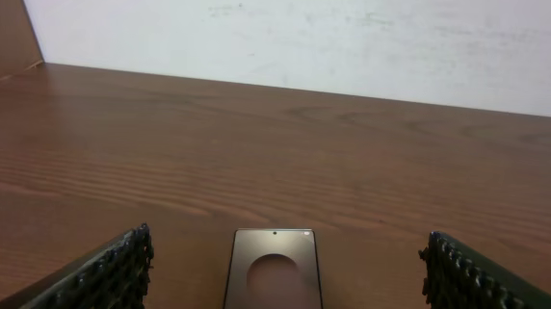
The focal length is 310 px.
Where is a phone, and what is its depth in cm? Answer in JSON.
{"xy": [272, 268], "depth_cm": 27.5}
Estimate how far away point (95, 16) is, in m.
0.564
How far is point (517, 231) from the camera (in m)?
0.335
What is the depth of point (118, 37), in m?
0.580
